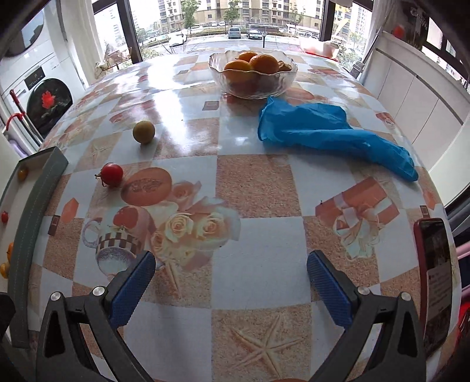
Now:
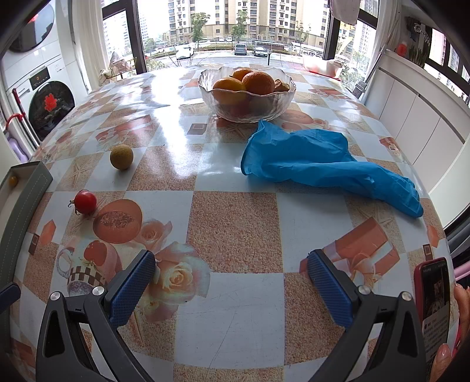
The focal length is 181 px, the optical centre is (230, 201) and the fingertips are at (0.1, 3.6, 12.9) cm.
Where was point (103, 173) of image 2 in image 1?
[125, 148]
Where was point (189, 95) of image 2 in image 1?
[196, 77]
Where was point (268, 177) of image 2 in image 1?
[280, 141]
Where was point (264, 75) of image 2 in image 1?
[269, 57]
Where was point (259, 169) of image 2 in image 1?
[273, 134]
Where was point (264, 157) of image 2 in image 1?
[276, 125]
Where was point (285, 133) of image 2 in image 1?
[292, 106]
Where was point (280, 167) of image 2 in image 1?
[290, 133]
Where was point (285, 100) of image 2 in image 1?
[289, 79]
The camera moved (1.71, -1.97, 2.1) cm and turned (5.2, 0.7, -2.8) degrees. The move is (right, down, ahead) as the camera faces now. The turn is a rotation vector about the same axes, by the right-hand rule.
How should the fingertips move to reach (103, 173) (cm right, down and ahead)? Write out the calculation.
Same point in image 1: (125, 148)
Lens distortion: too large to triangulate
Estimated depth ≈ 16.0 cm
Right of the camera ≈ -13.8 cm
Down from the camera ≈ -3.1 cm
Offset = (right, down, depth) - fingertips = (-13.8, -3.1, 16.0) - (0.1, 3.6, 12.9) = (-13.9, -6.7, 3.1) cm
Between the fingers? no
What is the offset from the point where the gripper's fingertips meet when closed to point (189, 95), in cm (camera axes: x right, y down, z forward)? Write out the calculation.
Same point in image 1: (196, 77)
Lens distortion: too large to triangulate
Estimated depth ≈ 26.1 cm
Right of the camera ≈ -6.8 cm
Down from the camera ≈ -17.8 cm
Offset = (right, down, depth) - fingertips = (-6.8, -17.8, 26.1) - (0.1, 3.6, 12.9) = (-6.9, -21.4, 13.2) cm
Between the fingers? no
